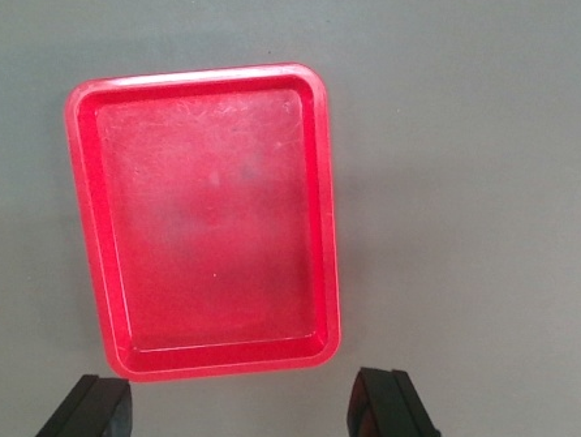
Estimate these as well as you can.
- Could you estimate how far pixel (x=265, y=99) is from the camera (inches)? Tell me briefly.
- The camera sees pixel (x=265, y=99) at a depth of 20.9 inches.
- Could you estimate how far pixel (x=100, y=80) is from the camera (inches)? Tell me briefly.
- The camera sees pixel (x=100, y=80) at a depth of 19.5 inches.
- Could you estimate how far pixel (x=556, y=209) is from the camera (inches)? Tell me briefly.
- The camera sees pixel (x=556, y=209) at a depth of 22.8 inches.
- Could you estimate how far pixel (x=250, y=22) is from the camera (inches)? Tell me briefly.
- The camera sees pixel (x=250, y=22) at a depth of 20.3 inches.
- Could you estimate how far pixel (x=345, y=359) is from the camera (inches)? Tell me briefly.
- The camera sees pixel (x=345, y=359) at a depth of 23.9 inches.
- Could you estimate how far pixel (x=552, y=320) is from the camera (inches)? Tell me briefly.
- The camera sees pixel (x=552, y=320) at a depth of 24.1 inches.
